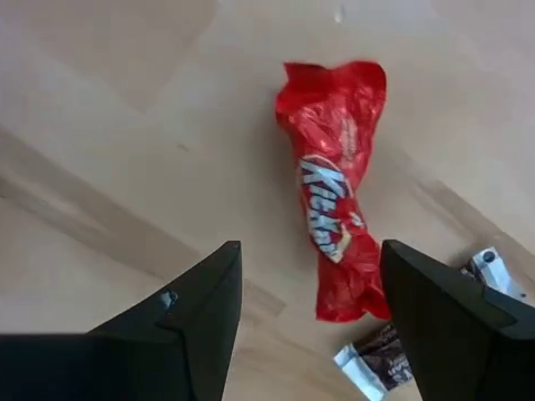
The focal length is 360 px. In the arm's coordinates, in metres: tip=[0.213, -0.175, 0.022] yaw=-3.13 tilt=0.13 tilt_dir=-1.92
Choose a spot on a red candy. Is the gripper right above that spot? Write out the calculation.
Red candy: at (333, 201)
Going straight down, the gripper lands at: (319, 255)
Gap right in the picture ≈ 0.004 m
Gap up in the picture ≈ 0.017 m
Picture right, in the arm's axes = (cos(yaw), sin(yaw)) = (cos(-3.13), sin(-3.13)) = (-1.000, -0.012)
Picture up, in the arm's axes = (-sin(yaw), cos(yaw)) = (0.012, -1.000)
Move = gap right × picture right + gap up × picture up = 0.004 × (-1.000, -0.012) + 0.017 × (0.012, -1.000) = (-0.004, -0.017) m
New position = tip + move = (0.213, -0.175) + (-0.004, -0.017) = (0.209, -0.192) m
Distance to move = √((-0.004)² + (-0.017)²) = 0.017 m
Lined up (within 0.02 m)? 0.017 < 0.02, so yes
